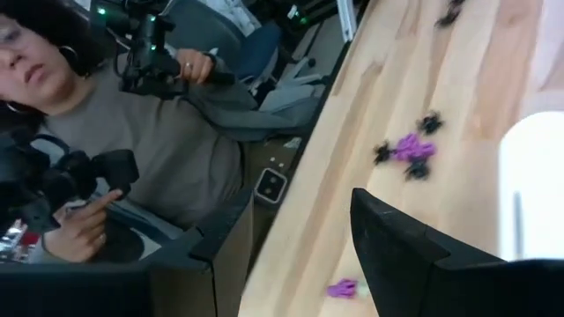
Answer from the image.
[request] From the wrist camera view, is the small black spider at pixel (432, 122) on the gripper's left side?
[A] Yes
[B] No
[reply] B
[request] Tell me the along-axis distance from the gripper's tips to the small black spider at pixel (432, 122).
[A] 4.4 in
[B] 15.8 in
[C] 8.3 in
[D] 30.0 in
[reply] C
